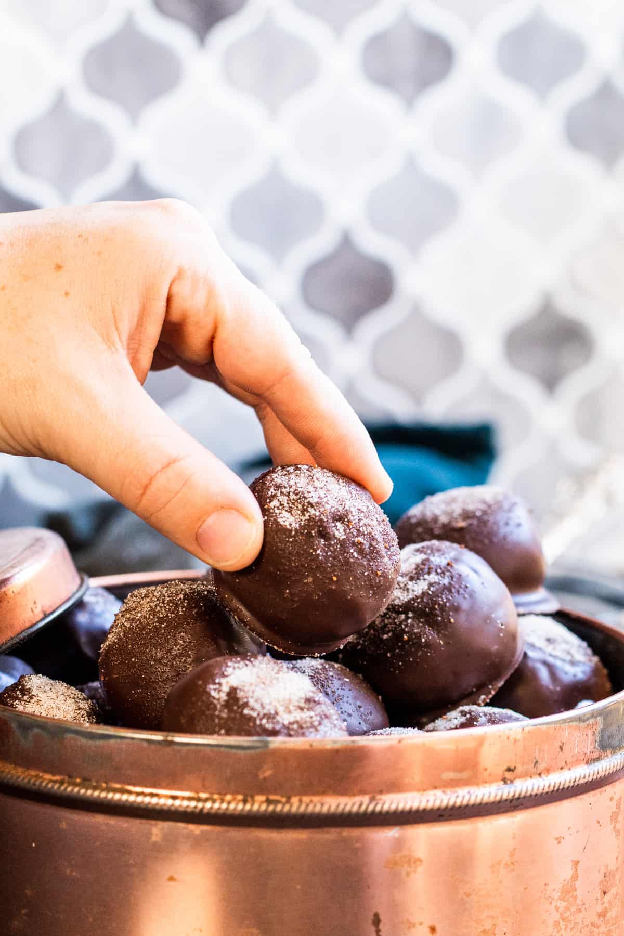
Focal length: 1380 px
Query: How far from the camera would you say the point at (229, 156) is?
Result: About 81 cm from the camera.
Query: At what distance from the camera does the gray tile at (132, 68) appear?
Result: Approximately 78 cm.
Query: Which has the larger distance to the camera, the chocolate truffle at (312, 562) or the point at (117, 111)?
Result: That's the point at (117, 111).
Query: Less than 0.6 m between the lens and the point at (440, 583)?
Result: Yes.
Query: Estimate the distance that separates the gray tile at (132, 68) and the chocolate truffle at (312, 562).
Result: 52 cm
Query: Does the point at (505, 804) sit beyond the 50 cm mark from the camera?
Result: No.
